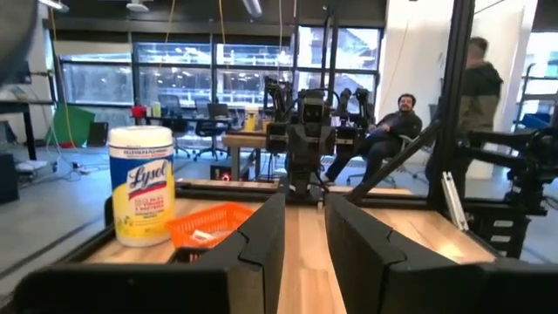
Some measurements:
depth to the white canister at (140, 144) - 49 cm
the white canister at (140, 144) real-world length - 22 cm
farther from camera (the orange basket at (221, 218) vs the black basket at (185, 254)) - the orange basket
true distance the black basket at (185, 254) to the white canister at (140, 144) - 21 cm
